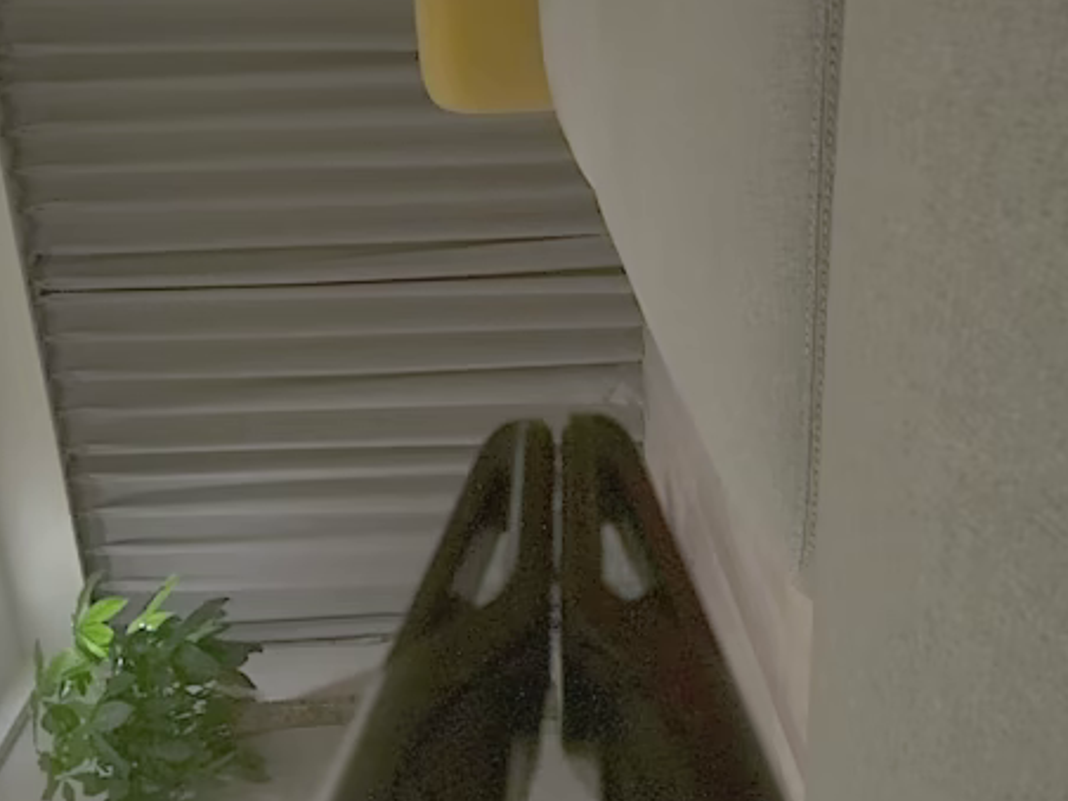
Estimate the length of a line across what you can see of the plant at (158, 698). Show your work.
Real span ≈ 70.0 cm
Edge pixels: (46, 793), (228, 639)
Apparent span = sqrt((228 - 46)^2 + (793 - 639)^2) = 238 px
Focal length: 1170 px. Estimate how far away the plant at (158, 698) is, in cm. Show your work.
Distance from the camera = focal length * real span / apparent span = 1170 * 70.0 / 238 = 344.1 cm
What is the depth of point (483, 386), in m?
4.042
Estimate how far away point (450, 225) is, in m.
3.857
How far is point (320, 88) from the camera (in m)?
3.694
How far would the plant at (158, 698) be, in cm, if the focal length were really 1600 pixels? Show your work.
Distance from the camera = focal length * real span / apparent span = 1600 * 70.0 / 238 = 470.6 cm
